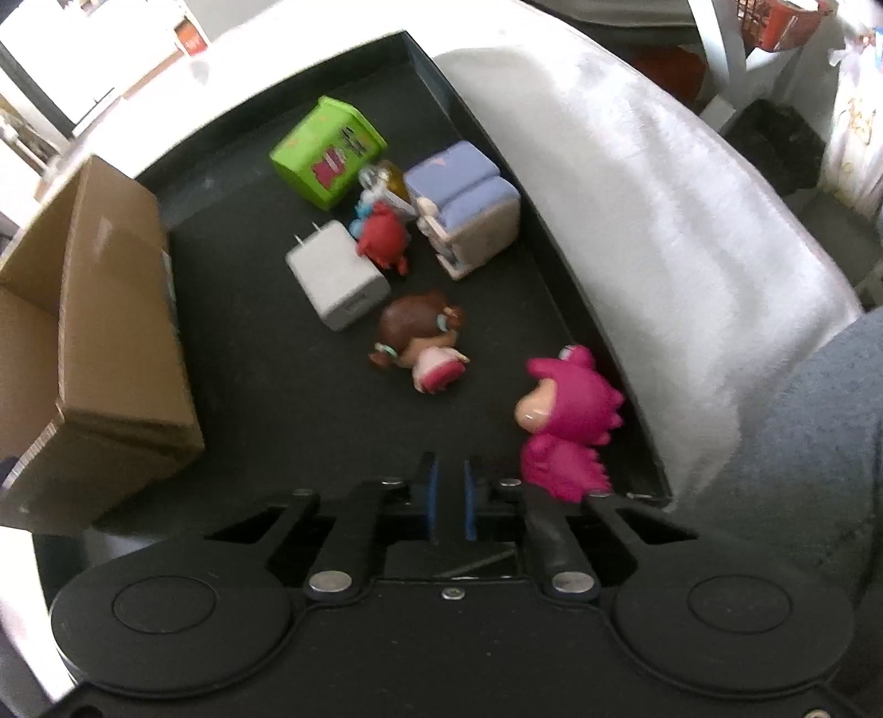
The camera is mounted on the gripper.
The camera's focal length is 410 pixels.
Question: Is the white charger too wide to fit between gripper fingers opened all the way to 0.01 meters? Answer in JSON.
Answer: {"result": true}

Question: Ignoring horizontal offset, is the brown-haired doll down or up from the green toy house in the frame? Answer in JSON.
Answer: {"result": "down"}

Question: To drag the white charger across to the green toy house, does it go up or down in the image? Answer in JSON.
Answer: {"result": "up"}

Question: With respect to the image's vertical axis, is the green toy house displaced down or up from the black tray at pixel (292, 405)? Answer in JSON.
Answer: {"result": "up"}

